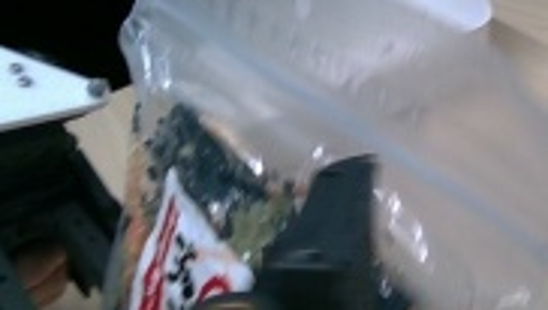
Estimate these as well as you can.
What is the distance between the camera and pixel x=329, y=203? approx. 8.5 cm
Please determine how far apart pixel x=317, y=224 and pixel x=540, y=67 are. approx. 44.3 cm
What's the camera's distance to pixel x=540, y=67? approx. 47.0 cm
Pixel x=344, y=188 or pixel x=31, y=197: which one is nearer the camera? pixel x=344, y=188
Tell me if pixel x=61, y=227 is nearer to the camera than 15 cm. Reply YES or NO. NO
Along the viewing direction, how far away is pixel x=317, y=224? approx. 8.0 cm
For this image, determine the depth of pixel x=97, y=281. approx. 29.1 cm
